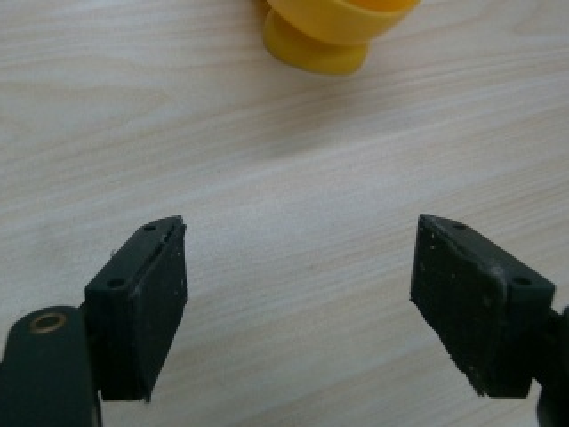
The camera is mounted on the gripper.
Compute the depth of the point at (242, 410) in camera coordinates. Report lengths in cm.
That's 13.3 centimeters.
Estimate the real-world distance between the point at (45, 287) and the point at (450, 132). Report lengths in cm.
About 18.5 centimeters apart.
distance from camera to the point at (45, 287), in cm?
Close to 13.2 centimeters.
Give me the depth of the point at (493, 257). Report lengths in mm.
Close to 78 millimeters.
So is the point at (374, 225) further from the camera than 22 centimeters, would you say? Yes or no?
no
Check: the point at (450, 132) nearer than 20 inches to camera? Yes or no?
yes
